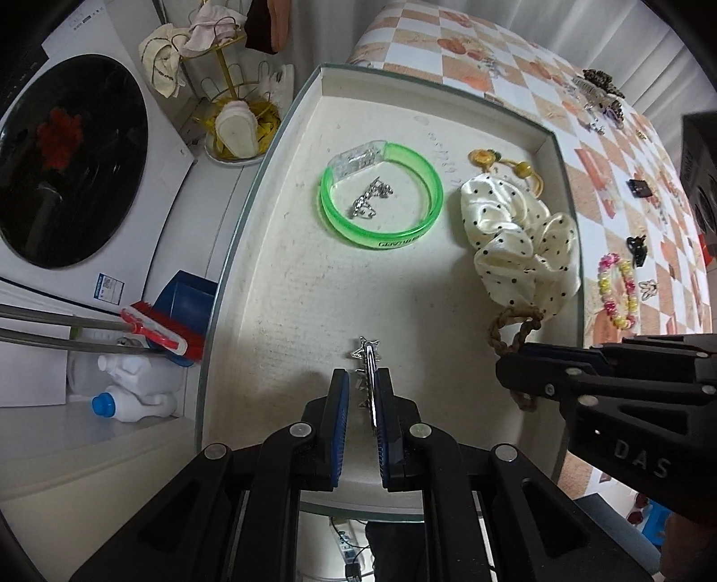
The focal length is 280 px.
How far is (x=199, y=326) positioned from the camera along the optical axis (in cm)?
68.6

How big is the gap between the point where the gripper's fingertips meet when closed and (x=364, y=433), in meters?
0.041

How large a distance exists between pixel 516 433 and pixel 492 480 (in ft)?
0.390

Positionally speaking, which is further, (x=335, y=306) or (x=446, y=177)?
(x=446, y=177)

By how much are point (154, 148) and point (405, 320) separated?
0.862 m

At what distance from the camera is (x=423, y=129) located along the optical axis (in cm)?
18.6

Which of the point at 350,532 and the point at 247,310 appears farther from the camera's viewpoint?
the point at 350,532

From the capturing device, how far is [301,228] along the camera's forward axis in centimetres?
16.5

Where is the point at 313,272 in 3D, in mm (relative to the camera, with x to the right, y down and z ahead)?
(-28, -19, 160)

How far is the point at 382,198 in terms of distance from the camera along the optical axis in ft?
0.556

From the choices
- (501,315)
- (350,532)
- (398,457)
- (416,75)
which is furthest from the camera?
(350,532)

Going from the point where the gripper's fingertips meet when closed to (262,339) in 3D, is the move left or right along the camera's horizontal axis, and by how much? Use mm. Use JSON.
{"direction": "left", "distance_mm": 57}

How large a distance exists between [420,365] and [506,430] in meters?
0.078

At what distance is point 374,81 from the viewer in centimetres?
16.9

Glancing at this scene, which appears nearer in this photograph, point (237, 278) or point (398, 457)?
point (398, 457)

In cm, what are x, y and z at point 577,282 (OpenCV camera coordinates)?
(12.5, -1.3, 12.4)

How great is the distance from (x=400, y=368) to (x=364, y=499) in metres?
0.079

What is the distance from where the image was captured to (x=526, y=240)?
13.7 cm

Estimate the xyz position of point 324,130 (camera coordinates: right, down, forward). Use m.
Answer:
(-0.029, -0.136, 0.181)

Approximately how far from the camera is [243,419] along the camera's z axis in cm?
14.3

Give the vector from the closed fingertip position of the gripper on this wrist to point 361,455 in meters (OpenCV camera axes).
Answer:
(0.000, 0.052, 0.013)

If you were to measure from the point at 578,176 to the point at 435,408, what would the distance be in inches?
10.96

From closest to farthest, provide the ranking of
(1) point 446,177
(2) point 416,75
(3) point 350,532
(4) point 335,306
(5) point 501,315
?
(5) point 501,315, (4) point 335,306, (1) point 446,177, (2) point 416,75, (3) point 350,532

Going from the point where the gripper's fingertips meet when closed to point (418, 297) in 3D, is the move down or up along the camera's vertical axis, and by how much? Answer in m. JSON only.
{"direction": "up", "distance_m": 0.040}

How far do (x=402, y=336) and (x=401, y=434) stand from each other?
0.080 m

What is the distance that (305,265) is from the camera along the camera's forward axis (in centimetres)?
16.0

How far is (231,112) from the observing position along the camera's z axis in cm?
55.2
